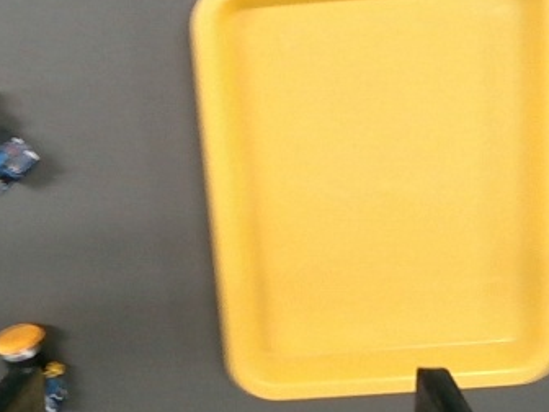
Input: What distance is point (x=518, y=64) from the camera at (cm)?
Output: 47 cm
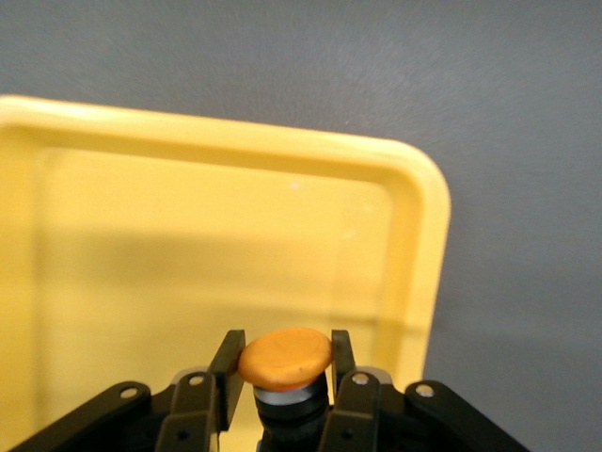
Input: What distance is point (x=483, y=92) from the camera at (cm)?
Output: 22 cm
